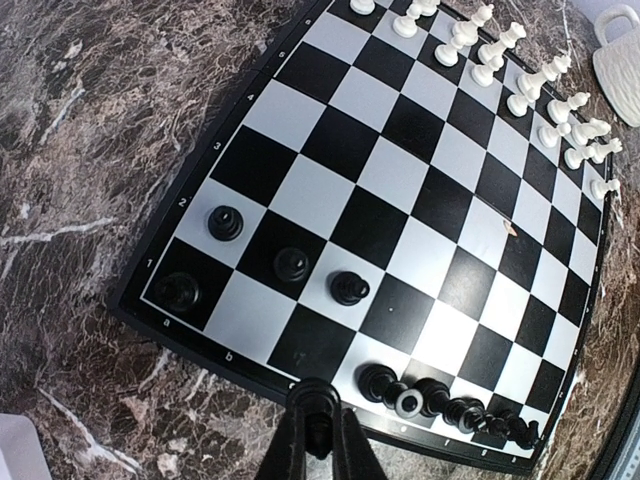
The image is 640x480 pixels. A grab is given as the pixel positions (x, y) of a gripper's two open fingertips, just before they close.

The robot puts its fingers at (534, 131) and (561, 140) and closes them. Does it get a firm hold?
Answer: Yes

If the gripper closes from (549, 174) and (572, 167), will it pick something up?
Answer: No

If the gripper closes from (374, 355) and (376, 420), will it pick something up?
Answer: Yes

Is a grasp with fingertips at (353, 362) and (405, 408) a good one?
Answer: Yes

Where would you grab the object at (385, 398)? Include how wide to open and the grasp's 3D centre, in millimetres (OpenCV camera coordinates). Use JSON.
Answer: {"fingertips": [[343, 423], [415, 347]], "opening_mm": 48, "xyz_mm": [31, 65, 145]}

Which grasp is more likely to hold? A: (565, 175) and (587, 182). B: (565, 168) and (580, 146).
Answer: B

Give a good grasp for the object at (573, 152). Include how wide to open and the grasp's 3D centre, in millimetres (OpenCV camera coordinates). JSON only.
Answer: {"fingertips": [[569, 169], [578, 146]], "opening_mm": 29, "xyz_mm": [193, -62, 196]}

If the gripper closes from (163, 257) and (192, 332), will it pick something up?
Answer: Yes

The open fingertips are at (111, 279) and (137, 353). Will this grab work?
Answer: No

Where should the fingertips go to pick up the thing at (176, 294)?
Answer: [[178, 249], [185, 335]]

